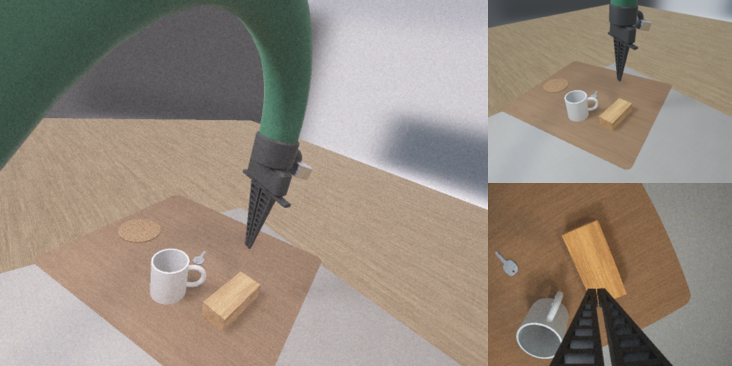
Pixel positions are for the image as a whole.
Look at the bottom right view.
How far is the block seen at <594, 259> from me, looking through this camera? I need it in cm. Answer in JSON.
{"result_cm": 25.2}
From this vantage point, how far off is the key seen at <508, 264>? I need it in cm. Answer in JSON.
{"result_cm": 27.1}
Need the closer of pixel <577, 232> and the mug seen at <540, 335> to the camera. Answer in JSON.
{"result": "pixel <577, 232>"}
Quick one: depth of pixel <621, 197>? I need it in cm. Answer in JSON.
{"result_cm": 25.8}
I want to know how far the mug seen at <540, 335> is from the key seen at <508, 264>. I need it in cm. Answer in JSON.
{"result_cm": 13.5}
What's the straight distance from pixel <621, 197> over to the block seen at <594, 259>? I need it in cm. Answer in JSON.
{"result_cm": 10.1}
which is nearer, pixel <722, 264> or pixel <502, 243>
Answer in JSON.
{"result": "pixel <502, 243>"}
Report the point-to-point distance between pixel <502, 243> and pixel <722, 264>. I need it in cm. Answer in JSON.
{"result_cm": 39.6}
